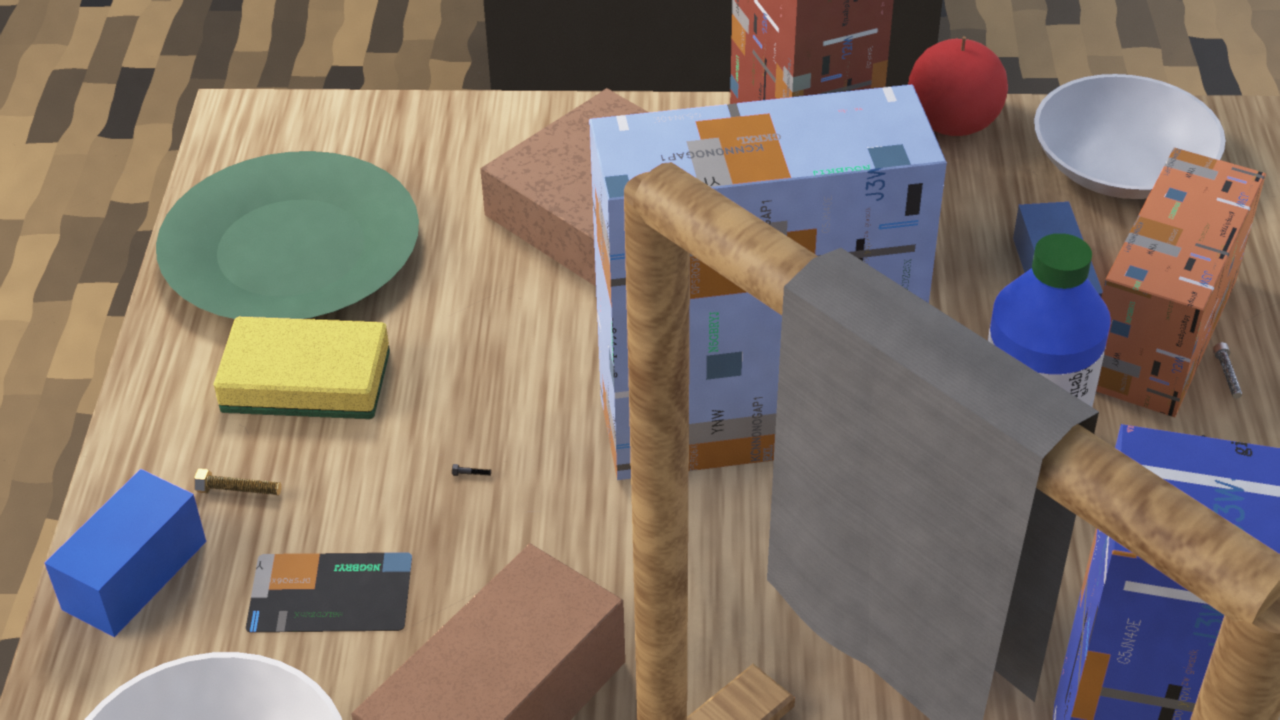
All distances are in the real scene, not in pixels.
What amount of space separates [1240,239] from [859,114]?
0.942ft

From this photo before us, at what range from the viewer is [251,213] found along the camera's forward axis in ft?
4.15

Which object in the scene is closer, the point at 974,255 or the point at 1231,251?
the point at 1231,251

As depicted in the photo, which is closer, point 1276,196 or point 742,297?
point 742,297

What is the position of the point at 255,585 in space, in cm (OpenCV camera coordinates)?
(-21.2, 12.4, 104.2)

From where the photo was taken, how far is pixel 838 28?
3.848 feet

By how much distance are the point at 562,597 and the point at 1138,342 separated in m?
0.38

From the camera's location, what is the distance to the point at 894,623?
26.53 inches

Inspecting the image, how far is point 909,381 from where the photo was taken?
1.970ft

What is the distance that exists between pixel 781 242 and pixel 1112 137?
0.73 metres

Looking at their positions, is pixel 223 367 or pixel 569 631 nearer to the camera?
pixel 569 631

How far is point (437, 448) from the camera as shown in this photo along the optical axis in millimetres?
1115

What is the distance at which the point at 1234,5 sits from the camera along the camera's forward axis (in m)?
2.93

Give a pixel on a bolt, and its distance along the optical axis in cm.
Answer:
(469, 471), 109.5 cm

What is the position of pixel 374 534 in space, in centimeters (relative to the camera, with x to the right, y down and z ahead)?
(-15.0, 9.8, 106.8)

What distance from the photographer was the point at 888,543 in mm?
652

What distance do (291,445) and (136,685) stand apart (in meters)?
0.22

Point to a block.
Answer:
[126, 552]

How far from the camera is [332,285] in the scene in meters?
1.21
